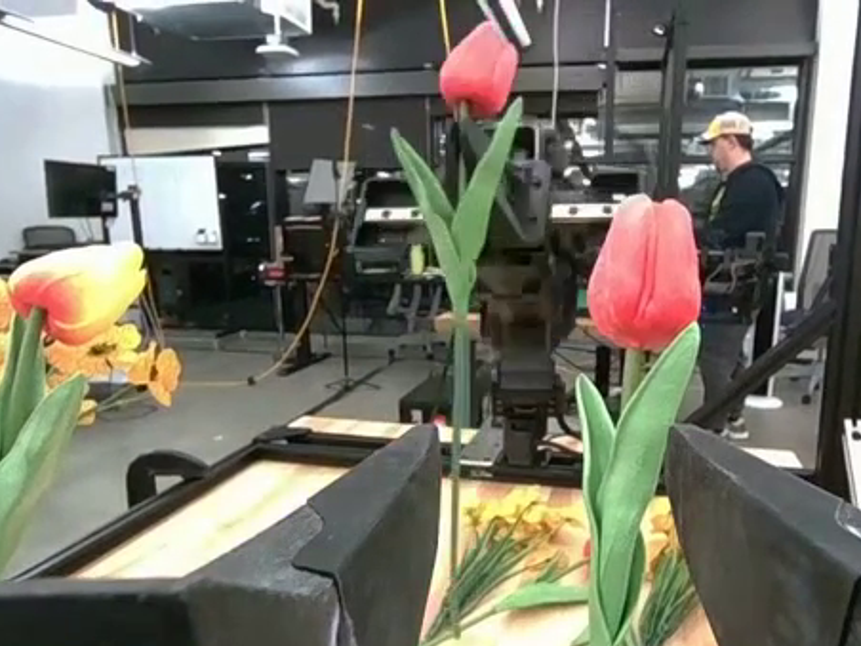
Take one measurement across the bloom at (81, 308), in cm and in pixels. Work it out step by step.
Real size ≈ 3.5 cm
Edges: (72, 248), (87, 342)
Size in pixels = √((87 − 72)² + (342 − 248)²) = 95 px
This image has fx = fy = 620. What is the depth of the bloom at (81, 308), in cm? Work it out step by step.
Depth = focal length × real size ÷ size in pixels = 620 × 3.5 ÷ 95 = 22.8 cm
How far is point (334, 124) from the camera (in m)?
4.763
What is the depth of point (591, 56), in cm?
450.7
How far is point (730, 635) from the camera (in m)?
0.083
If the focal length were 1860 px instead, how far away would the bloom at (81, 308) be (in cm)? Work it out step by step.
Depth = focal length × real size ÷ size in pixels = 1860 × 3.5 ÷ 95 = 68.5 cm
